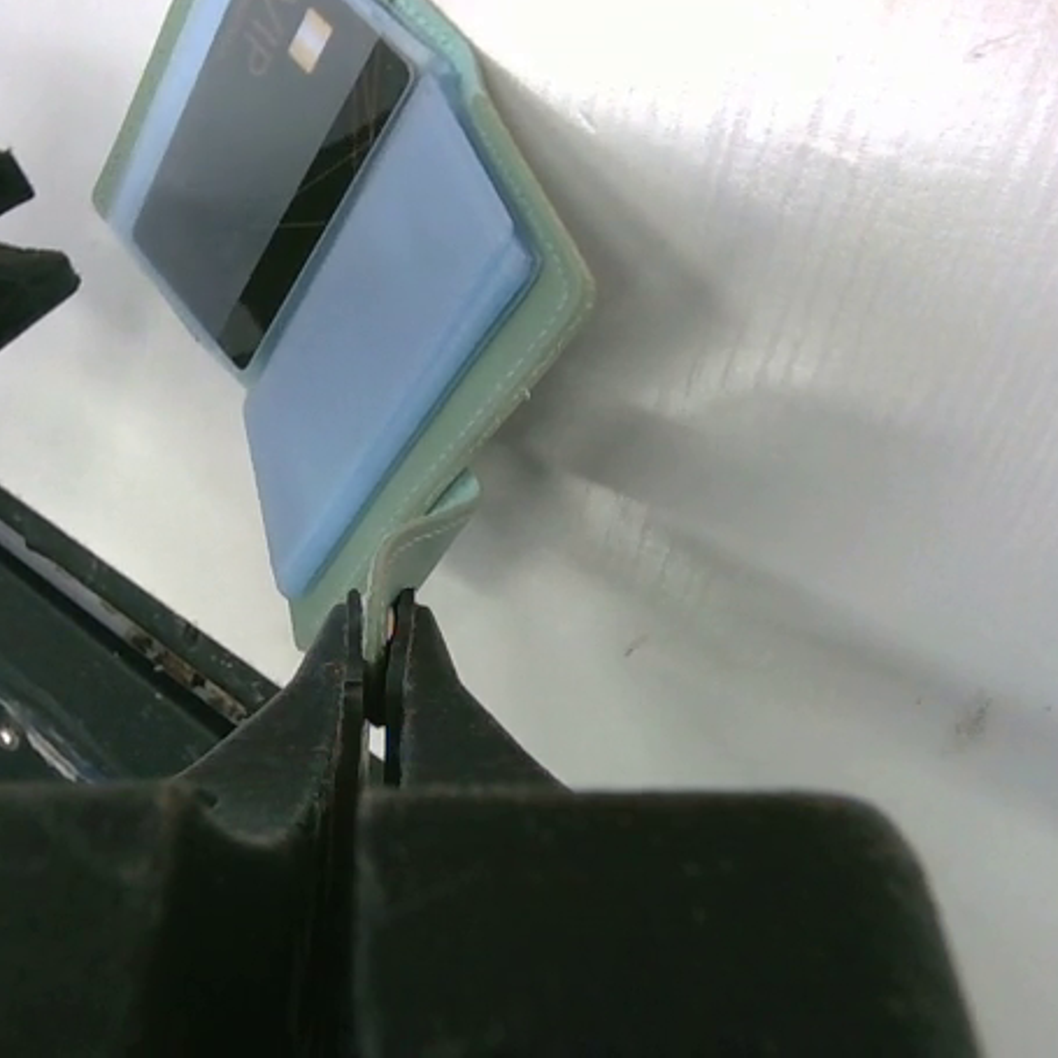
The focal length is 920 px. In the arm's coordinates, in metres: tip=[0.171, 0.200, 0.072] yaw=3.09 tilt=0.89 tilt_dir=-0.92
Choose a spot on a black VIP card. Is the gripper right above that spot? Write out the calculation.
Black VIP card: at (296, 91)
Spot straight below the gripper: (570, 543)
Offset right in the image ≈ -0.065 m
Offset up in the image ≈ 0.096 m
Image right, in the arm's axes = (cos(yaw), sin(yaw)) = (cos(3.09), sin(3.09)) = (-0.999, 0.052)
Image up, in the arm's axes = (-sin(yaw), cos(yaw)) = (-0.052, -0.999)
Move = offset right × image right + offset up × image up = -0.065 × (-0.999, 0.052) + 0.096 × (-0.052, -0.999) = (0.060, -0.099) m
New position = tip + move = (0.171, 0.200) + (0.060, -0.099) = (0.231, 0.101) m
Distance to move = √(0.060² + (-0.099)²) = 0.116 m
Lined up (within 0.02 m)? 0.116 ≥ 0.02, so no
